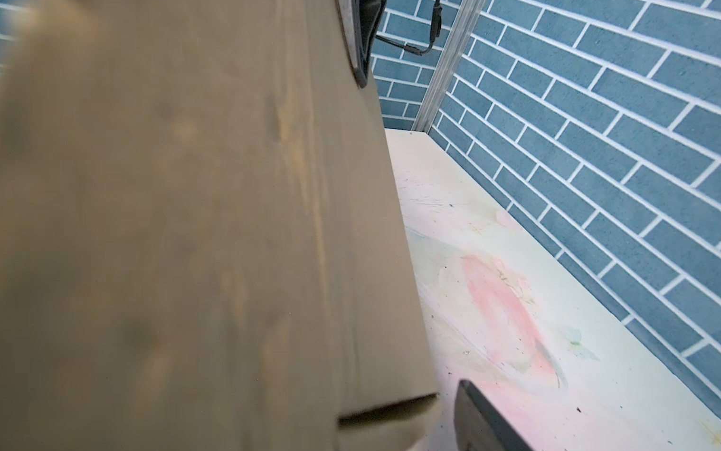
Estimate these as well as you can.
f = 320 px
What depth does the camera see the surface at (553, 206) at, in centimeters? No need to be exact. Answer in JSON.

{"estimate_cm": 59}

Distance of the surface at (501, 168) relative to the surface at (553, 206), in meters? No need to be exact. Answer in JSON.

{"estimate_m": 0.13}

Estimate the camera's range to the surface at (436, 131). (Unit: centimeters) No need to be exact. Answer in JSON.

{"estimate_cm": 83}

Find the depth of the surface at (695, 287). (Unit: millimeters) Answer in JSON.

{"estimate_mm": 441}

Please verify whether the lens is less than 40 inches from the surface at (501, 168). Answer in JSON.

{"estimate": true}

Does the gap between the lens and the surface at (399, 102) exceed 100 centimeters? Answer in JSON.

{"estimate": false}

